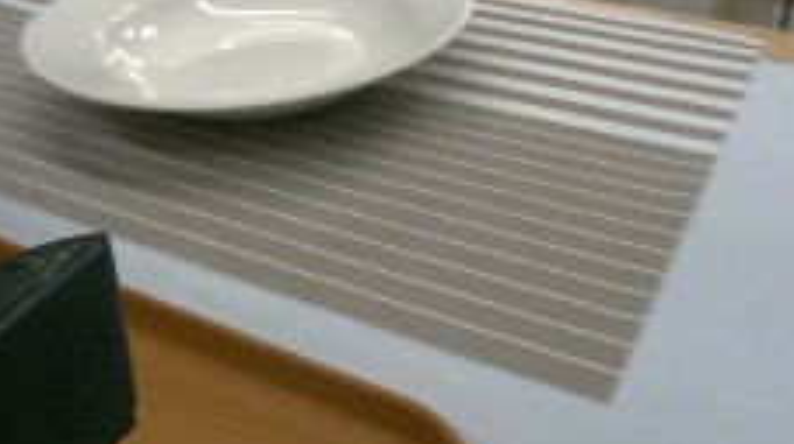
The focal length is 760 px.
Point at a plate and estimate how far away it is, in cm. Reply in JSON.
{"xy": [232, 33], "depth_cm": 41.5}
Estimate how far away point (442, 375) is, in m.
0.228
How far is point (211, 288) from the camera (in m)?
0.260
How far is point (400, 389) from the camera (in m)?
0.223
